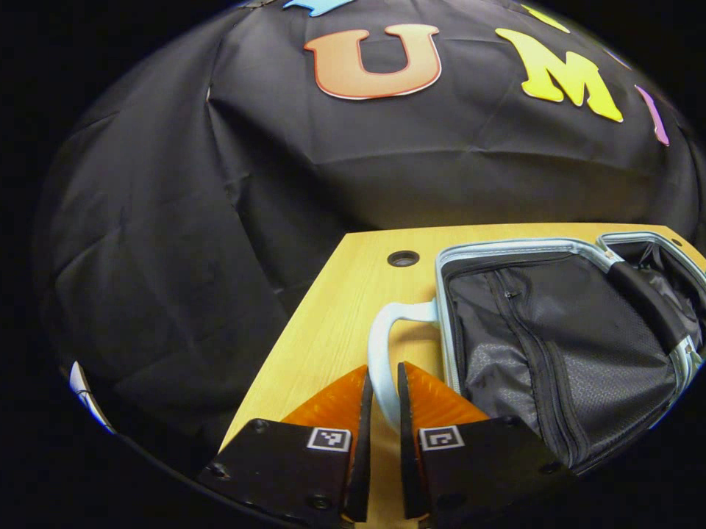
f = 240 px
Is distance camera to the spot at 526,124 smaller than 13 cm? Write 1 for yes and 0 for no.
0
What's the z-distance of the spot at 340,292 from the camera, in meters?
0.298
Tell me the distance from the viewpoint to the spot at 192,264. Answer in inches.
16.3
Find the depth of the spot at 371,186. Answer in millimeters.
447
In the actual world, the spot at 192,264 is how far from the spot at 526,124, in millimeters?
762
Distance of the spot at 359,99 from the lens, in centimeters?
35.2
